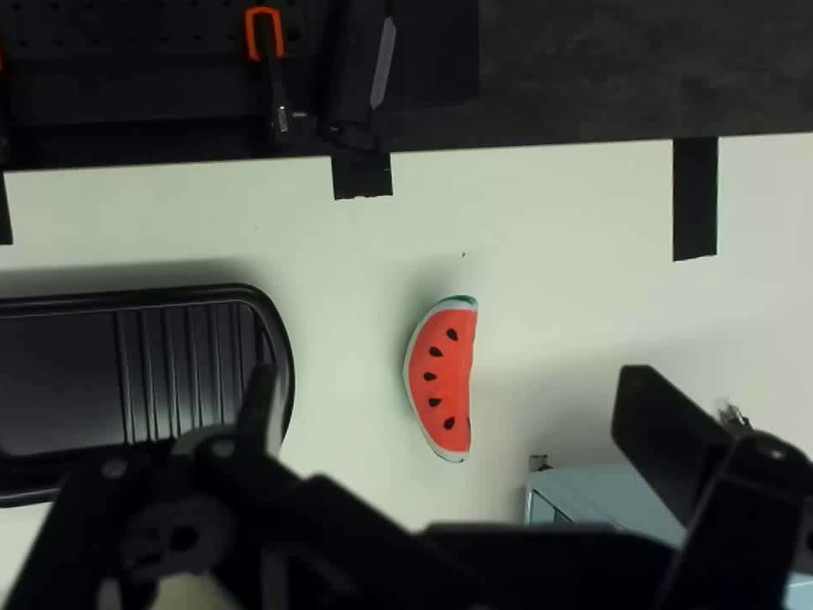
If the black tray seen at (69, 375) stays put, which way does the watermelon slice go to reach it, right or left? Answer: left
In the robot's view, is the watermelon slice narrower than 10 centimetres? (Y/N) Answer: Y
